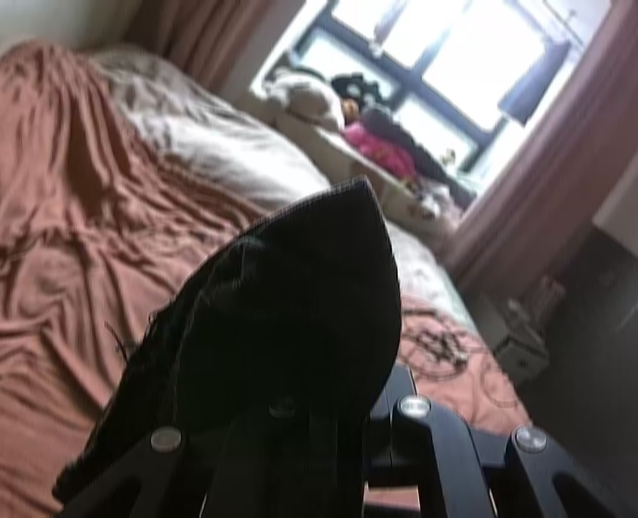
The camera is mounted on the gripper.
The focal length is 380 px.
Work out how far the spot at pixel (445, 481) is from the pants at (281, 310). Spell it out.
fifty millimetres
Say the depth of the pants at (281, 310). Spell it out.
eighty-five millimetres
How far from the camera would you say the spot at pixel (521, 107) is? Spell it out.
one thousand eight hundred forty-six millimetres
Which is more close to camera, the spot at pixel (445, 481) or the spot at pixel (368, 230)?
the spot at pixel (445, 481)
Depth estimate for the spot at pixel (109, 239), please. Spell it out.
six hundred five millimetres
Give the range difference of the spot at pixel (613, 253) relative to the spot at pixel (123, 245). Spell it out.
one thousand forty millimetres
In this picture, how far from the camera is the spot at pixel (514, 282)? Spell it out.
one thousand eight hundred ninety-seven millimetres
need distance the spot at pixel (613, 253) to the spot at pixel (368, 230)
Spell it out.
two thousand two hundred sixty millimetres
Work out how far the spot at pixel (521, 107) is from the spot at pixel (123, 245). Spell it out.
two thousand one hundred thirty-two millimetres
